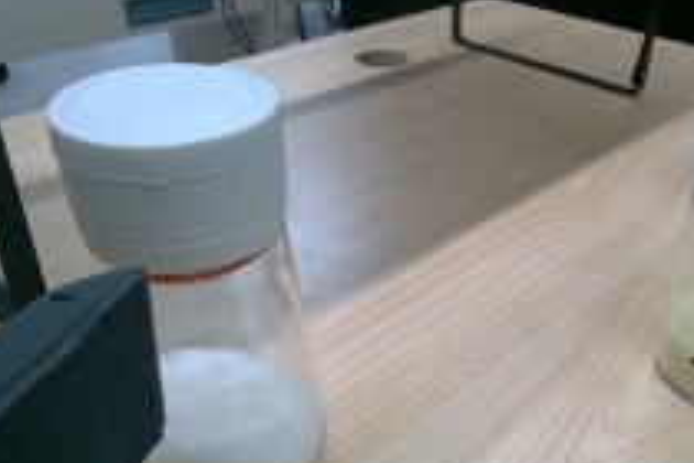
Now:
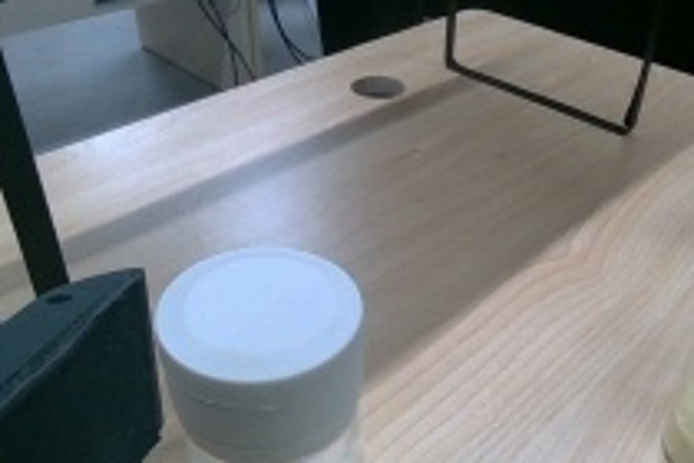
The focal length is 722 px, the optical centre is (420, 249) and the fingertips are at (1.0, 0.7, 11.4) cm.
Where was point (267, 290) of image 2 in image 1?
[173, 82]
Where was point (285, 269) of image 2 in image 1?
[198, 70]
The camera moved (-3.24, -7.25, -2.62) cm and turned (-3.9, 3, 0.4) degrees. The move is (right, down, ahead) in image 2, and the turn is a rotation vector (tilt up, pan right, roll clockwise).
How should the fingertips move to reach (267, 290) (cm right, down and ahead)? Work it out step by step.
Match in image 1: (173, 82)
Lens distortion: small
Without the rotation = (173, 82) rotated by (3.9, -3, -0.4) degrees = (124, 27)
Disparity in y = 27 - 290 = -263 px
Pixels from centre = 27 - 249 = -222 px
Depth = (focal length · move down - pixels from centre · move ahead) / disparity = (722 · (-7.25) - (-222) · (-2.62)) / (-263) = (-5234.5 - 581.64) / (-263) = -5816.14 / (-263) = 22.1 cm
Right of the camera = (x - centre x) · depth / focal length = (267 - 420) · 22.1 / 722 = -4.7 cm
Down from the camera = (y - centre y) · depth / focal length = (290 - 249) · 22.1 / 722 = 1.3 cm
Offset = (right, down, depth) - fingertips = (-4.7, 1.3, 22.1) - (1.0, 0.7, 11.4) = (-5.7, 0.6, 10.7) cm
Between the fingers? no
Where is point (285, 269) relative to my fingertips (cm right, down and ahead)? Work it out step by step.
Match in image 1: (198, 70)
Lens distortion: small
Without the rotation = (198, 70) rotated by (3.9, -3, -0.4) degrees = (150, 15)
Disparity in y = 15 - 269 = -254 px
Pixels from centre = 15 - 249 = -234 px
Depth = (focal length · move down - pixels from centre · move ahead) / disparity = (722 · (-7.25) - (-234) · (-2.62)) / (-254) = (-5234.5 - 613.08) / (-254) = -5847.58 / (-254) = 23.0 cm
Right of the camera = (x - centre x) · depth / focal length = (285 - 420) · 23.0 / 722 = -4.3 cm
Down from the camera = (y - centre y) · depth / focal length = (269 - 249) · 23.0 / 722 = 0.6 cm
Offset = (right, down, depth) - fingertips = (-4.3, 0.6, 23.0) - (1.0, 0.7, 11.4) = (-5.3, -0.1, 11.6) cm
Between the fingers? no
